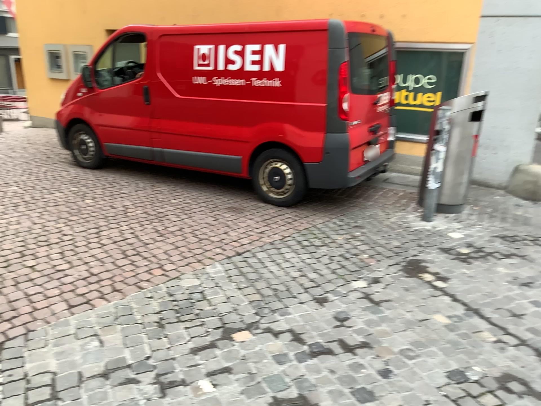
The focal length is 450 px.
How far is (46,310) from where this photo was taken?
2727 millimetres

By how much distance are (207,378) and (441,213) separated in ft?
11.5

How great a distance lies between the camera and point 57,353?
2.34 meters

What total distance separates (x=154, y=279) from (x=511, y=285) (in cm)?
263

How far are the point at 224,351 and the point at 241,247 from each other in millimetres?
1465

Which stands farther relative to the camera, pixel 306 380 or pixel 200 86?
pixel 200 86

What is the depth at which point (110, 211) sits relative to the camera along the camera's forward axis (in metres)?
4.57

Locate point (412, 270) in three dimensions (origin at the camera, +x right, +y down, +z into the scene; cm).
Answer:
(113, 52, 348)

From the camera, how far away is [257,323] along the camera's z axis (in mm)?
2682

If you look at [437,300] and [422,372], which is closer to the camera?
[422,372]

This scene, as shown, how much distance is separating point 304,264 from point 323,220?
1.13 m

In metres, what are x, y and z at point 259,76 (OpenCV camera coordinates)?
(-0.06, -1.29, 4.56)

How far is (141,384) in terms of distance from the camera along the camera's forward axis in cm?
214

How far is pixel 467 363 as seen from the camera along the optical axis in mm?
2389

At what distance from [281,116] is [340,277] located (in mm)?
1945

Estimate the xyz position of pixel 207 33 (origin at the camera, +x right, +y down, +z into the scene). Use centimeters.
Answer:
(-62, -179, 475)

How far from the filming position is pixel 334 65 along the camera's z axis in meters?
4.26

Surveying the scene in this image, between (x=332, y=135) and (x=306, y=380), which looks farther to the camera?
(x=332, y=135)

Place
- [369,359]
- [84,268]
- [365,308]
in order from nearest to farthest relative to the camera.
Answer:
[369,359] → [365,308] → [84,268]

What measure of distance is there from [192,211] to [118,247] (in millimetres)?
1077

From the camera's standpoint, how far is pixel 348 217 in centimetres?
468

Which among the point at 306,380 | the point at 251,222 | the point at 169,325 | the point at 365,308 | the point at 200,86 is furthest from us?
the point at 200,86

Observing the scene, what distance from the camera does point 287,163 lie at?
4.69 metres
